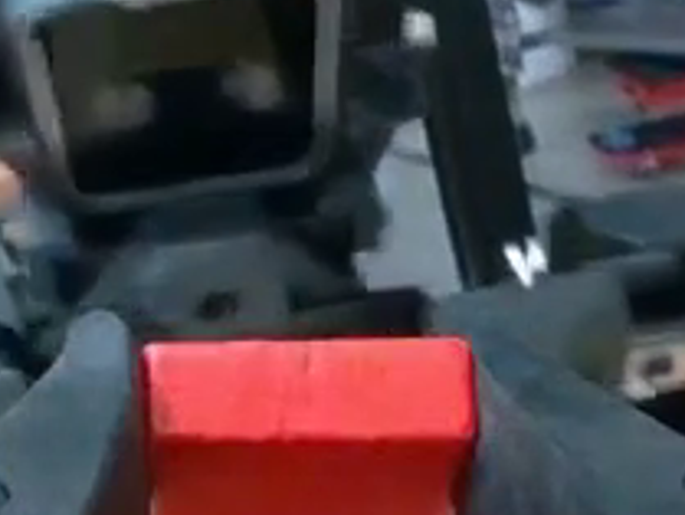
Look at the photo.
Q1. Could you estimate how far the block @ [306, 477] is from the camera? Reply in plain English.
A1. The block @ [306, 477] sits about 0.093 metres away.

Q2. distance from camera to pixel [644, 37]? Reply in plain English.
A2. The depth is 3.139 metres.

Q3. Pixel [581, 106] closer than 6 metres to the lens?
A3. Yes

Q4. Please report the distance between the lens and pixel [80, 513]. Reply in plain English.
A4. 0.067 metres or so.

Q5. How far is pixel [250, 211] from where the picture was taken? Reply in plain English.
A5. Roughly 0.178 metres.

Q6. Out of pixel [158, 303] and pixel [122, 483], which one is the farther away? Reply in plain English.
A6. Pixel [158, 303] is the farther one.

